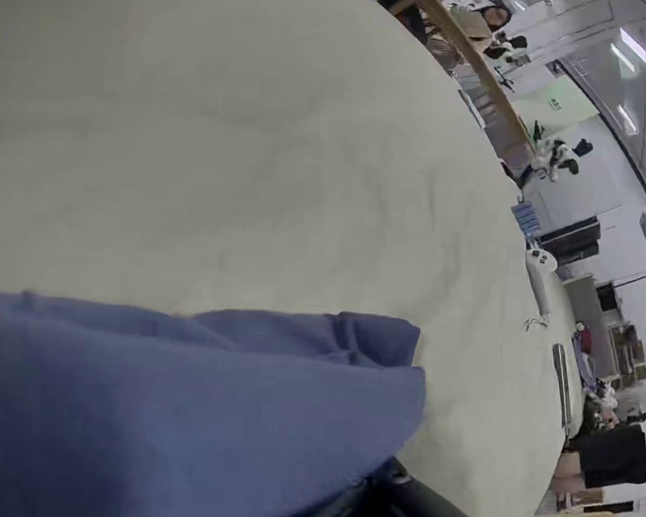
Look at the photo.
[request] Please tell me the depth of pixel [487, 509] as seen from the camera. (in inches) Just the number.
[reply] 5.7
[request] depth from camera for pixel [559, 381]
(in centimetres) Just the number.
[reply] 42.6
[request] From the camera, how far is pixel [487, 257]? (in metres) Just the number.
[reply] 0.312
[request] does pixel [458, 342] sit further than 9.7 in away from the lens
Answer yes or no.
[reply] no
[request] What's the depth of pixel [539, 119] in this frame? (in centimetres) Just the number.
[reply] 378.7
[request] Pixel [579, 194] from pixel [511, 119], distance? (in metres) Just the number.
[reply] 3.092
